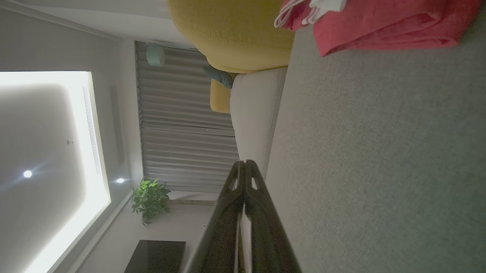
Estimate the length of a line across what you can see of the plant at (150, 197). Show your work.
Actual size ~ 70.6 cm
Edge pixels: (132, 210), (165, 188)
Size in the image = sqrt((165 - 132)**2 + (210 - 188)**2) = 40 px
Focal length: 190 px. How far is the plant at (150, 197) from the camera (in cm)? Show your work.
Distance from the camera = focal length * actual size / size in the image = 190 * 70.6 / 40 = 335.3 cm
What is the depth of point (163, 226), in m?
3.32
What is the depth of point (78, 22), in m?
2.01
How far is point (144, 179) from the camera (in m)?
4.17
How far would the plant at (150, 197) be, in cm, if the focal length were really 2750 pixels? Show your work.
Distance from the camera = focal length * actual size / size in the image = 2750 * 70.6 / 40 = 4853.7 cm
